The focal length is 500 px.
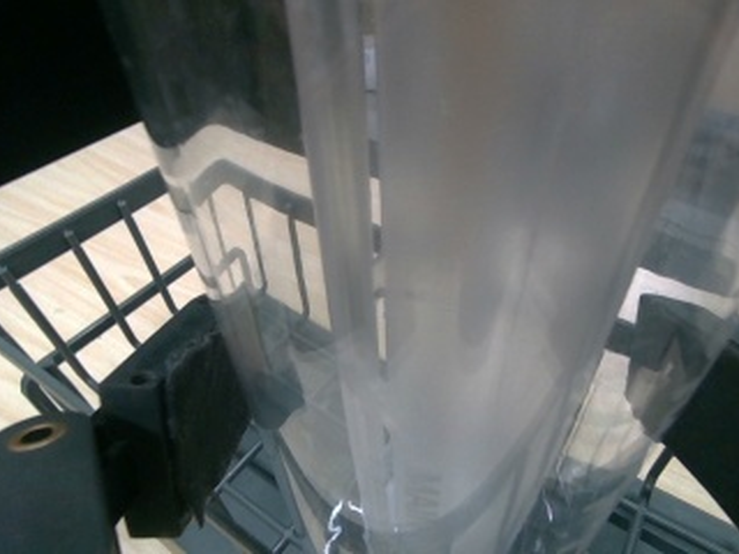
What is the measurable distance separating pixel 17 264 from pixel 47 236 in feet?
0.04

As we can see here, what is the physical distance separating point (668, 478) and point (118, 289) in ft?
0.94

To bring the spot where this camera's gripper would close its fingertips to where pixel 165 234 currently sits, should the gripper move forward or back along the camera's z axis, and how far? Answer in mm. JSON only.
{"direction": "forward", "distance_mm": 213}

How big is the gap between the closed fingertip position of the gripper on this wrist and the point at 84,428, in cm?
7.1

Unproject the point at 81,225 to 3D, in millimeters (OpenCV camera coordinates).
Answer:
(-91, -17, 164)

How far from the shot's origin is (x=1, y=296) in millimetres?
291

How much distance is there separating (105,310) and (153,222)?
0.252 feet

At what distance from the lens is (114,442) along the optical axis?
0.220ft

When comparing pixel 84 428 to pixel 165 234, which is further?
pixel 165 234

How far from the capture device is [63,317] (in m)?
0.28

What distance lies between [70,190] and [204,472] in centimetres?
36.0

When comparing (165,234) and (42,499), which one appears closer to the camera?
(42,499)

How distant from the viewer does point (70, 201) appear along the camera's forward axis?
35.7 cm

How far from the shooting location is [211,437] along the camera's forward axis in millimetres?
77

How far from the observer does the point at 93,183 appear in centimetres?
37.4

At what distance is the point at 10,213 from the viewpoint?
1.154 feet

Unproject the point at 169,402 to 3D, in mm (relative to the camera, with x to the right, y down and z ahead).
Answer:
(-26, 17, 67)

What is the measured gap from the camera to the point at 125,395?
0.07 meters

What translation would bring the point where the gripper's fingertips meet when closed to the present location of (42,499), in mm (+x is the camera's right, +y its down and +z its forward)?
(-48, 16, -60)

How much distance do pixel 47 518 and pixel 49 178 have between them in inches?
15.83

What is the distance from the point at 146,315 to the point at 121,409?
22.4 centimetres

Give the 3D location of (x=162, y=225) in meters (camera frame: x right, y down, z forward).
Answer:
(-0.133, -0.034, 0.332)

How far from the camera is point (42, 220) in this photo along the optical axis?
13.52 inches
